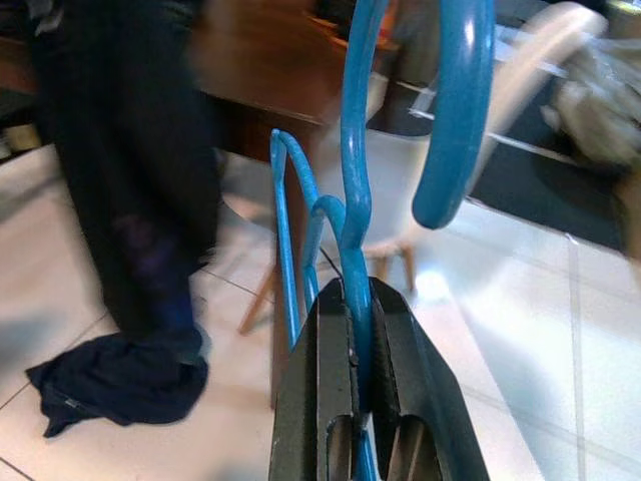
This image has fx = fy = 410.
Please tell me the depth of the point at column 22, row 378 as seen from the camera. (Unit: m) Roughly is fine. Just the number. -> 0.87
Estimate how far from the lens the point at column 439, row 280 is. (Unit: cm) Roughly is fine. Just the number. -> 112
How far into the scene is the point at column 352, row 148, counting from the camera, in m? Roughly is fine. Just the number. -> 0.09
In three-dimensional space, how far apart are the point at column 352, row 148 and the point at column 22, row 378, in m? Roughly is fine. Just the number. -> 1.07
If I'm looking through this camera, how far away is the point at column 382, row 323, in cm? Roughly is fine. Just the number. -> 8
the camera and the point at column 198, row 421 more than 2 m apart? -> No.
